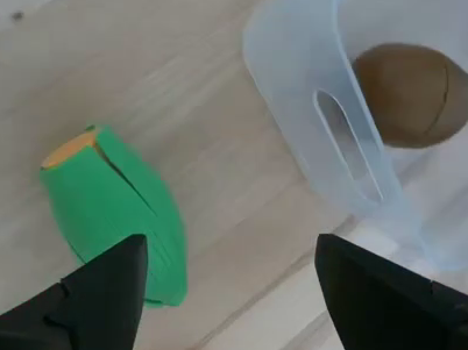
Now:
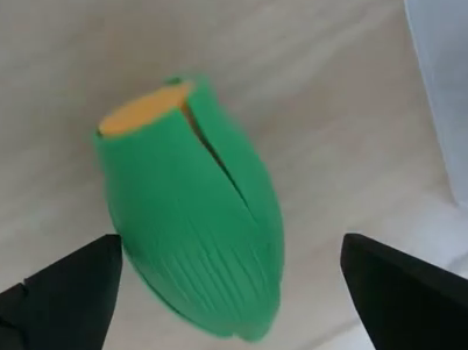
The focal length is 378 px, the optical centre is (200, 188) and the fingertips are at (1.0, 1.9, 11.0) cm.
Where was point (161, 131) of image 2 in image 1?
[81, 163]
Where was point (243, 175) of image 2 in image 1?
[145, 187]
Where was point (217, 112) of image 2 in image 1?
[122, 146]
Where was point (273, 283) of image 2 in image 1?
[180, 265]
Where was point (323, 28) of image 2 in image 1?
[192, 84]
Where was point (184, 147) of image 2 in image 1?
[99, 168]
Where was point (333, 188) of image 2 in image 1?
[220, 193]
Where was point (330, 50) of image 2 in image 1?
[199, 98]
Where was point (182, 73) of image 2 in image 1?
[97, 123]
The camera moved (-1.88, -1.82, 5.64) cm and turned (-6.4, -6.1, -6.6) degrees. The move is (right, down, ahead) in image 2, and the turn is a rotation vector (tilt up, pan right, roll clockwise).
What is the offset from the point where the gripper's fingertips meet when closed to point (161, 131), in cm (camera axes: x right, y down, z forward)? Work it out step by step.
In image 1: (81, 163)
Lens distortion: small
Corrected for the turn = (81, 163) rotated by (6.4, 6.1, 6.6) degrees = (128, 110)
Parallax in x = 128 - 161 = -33 px
Pixels from centre = 128 - 200 = -72 px
Depth = (focal length · move right - pixels from centre · move ahead) / parallax = (378 · (-1.88) - (-72) · 5.64) / (-33) = (-710.64 - (-406.08)) / (-33) = -304.56 / (-33) = 9.2 cm
Right of the camera = (x - centre x) · depth / focal length = (161 - 200) · 9.2 / 378 = -0.9 cm
Down from the camera = (y - centre y) · depth / focal length = (131 - 188) · 9.2 / 378 = -1.4 cm
From the fingertips = (right, down, depth) - fingertips = (-0.9, -1.4, 9.2) - (1.0, 1.9, 11.0) = (-1.9, -3.3, -1.8) cm
Would closing now pinch that exact spot? no
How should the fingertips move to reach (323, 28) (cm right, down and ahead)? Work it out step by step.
In image 1: (192, 84)
Lens distortion: small
Corrected for the turn = (192, 84) rotated by (6.4, 6.1, 6.6) degrees = (248, 38)
Parallax in x = 248 - 323 = -75 px
Pixels from centre = 248 - 200 = 48 px
Depth = (focal length · move right - pixels from centre · move ahead) / parallax = (378 · (-1.88) - 48 · 5.64) / (-75) = (-710.64 - 270.72) / (-75) = -981.36 / (-75) = 13.1 cm
Right of the camera = (x - centre x) · depth / focal length = (323 - 200) · 13.1 / 378 = 4.3 cm
Down from the camera = (y - centre y) · depth / focal length = (28 - 188) · 13.1 / 378 = -5.5 cm
From the fingertips = (right, down, depth) - fingertips = (4.3, -5.5, 13.1) - (1.0, 1.9, 11.0) = (3.3, -7.4, 2.1) cm
Would closing now pinch that exact spot? no
